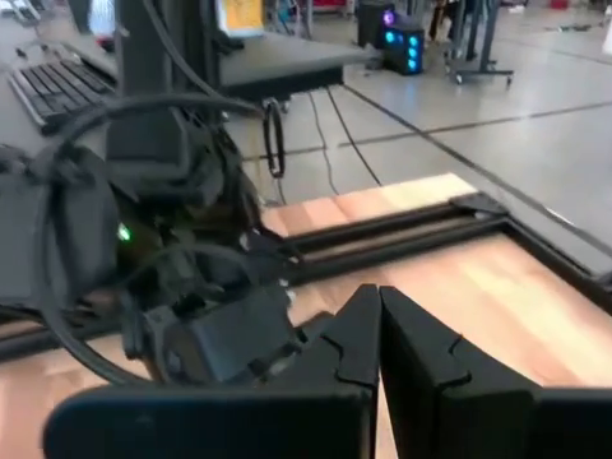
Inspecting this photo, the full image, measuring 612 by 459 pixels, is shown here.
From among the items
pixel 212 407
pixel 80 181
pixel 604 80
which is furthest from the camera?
pixel 604 80

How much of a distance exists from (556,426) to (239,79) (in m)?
0.738

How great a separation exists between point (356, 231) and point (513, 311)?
20.4 centimetres

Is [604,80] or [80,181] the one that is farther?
[604,80]

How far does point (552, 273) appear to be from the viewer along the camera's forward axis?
18.36 inches

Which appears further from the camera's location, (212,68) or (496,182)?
(496,182)

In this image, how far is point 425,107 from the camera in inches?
139.24

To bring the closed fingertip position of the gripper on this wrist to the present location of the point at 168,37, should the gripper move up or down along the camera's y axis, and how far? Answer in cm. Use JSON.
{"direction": "up", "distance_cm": 15.1}

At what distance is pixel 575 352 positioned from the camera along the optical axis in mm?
371

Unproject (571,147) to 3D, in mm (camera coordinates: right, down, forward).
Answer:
(1874, -580, 2765)

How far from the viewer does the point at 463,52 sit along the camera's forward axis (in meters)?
4.364

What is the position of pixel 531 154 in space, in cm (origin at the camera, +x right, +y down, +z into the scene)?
(153.4, -50.8, 270.0)

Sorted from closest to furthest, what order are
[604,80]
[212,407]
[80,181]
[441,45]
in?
[212,407]
[80,181]
[604,80]
[441,45]

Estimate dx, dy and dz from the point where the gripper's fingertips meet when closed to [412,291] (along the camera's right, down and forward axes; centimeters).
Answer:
(10.0, 5.0, 34.7)

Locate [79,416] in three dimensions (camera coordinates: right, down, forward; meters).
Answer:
(-0.020, 0.016, 0.037)

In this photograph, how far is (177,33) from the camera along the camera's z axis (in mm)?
301

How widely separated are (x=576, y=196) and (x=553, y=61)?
3233mm

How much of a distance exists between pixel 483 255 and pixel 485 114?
3289 millimetres

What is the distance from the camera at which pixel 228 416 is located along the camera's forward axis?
3.6cm

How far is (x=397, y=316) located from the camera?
84 millimetres

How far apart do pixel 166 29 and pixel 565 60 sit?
18.604 feet

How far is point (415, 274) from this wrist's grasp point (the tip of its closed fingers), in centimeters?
38.8

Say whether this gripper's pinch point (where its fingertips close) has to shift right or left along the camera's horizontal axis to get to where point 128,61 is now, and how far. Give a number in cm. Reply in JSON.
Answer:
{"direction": "left", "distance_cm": 14.4}

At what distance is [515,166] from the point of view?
256.9cm

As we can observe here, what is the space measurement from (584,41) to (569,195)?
403.6cm

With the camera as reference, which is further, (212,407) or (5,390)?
(5,390)

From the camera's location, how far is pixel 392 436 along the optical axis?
0.316m
